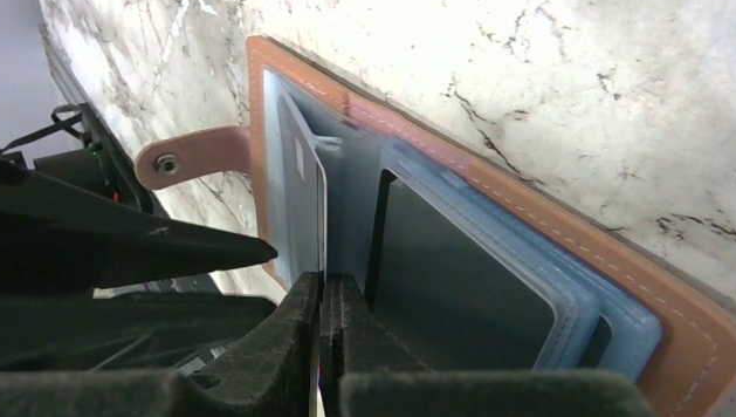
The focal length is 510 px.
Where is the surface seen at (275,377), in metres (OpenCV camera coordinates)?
(-0.013, 0.024, 0.072)

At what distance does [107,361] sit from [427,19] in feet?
0.434

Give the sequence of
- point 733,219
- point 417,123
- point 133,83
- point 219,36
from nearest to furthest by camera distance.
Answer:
point 733,219 → point 417,123 → point 219,36 → point 133,83

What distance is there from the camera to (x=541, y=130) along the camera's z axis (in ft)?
0.321

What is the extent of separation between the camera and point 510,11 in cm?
9.6

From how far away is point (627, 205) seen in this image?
8.9 cm

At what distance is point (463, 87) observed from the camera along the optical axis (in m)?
0.110

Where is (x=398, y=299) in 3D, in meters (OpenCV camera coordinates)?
(0.008, 0.024, 0.134)

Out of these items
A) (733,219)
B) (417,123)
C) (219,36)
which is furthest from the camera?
(219,36)

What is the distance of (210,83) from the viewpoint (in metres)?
0.225

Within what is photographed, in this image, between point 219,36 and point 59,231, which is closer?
point 59,231

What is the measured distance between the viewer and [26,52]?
62.8 centimetres

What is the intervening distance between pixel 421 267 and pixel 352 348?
0.133 ft

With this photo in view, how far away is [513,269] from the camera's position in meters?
0.097

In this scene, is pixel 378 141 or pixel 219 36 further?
pixel 219 36

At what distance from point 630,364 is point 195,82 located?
0.707ft

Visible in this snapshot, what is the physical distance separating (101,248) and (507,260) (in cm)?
11.9

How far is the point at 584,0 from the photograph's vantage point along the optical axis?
84 mm

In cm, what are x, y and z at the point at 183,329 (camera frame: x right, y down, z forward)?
(-5.5, 3.6, 14.7)

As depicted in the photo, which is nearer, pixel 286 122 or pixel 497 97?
pixel 497 97

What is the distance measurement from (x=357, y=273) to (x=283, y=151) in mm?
48

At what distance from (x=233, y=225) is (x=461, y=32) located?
7.14 inches

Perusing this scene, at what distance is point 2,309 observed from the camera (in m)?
0.123
